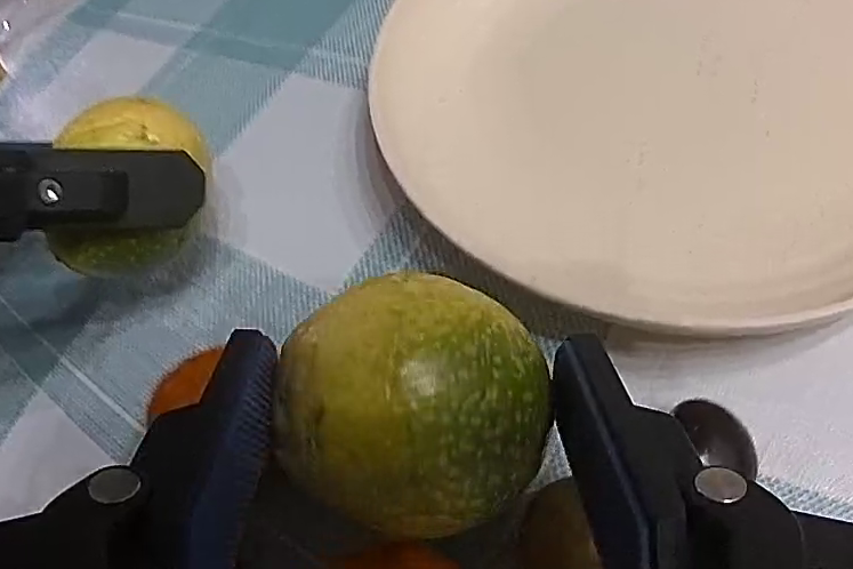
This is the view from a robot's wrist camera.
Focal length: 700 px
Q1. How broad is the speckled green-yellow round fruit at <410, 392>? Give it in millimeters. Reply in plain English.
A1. The speckled green-yellow round fruit at <410, 392> measures 47 mm across.

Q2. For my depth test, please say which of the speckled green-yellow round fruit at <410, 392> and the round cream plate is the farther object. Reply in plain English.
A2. Between the speckled green-yellow round fruit at <410, 392> and the round cream plate, the object deeper in the scene is the round cream plate.

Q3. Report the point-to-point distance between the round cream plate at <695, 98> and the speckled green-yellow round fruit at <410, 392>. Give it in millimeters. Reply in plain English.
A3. From the round cream plate at <695, 98> to the speckled green-yellow round fruit at <410, 392> it is 147 mm.

